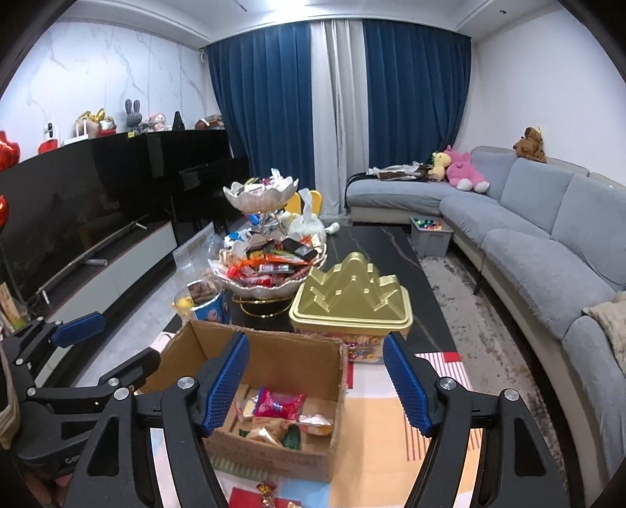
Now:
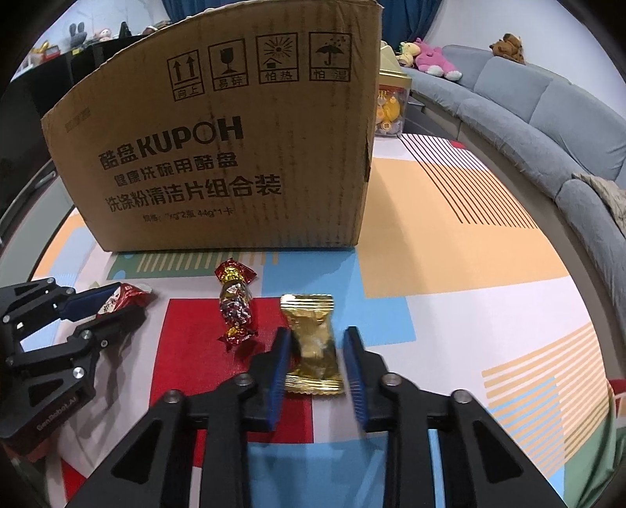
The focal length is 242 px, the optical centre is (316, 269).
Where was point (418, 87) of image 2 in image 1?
[448, 212]
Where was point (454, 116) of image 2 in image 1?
[479, 249]
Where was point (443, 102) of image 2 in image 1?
[469, 233]
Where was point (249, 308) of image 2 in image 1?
[274, 504]
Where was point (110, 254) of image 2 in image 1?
hidden
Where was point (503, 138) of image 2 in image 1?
[520, 280]
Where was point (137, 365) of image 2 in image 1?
out of view
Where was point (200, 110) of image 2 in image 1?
[253, 456]
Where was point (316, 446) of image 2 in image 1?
out of view
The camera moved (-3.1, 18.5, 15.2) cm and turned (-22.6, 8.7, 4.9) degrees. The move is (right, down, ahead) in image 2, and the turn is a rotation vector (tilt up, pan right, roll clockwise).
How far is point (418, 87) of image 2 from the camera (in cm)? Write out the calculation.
Match in image 1: (448, 212)
Lens distortion: too large to triangulate
Depth by eye ≈ 115.7 cm
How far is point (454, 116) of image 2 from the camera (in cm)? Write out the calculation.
Match in image 1: (479, 249)
Lens distortion: too large to triangulate
Depth by eye ≈ 91.2 cm
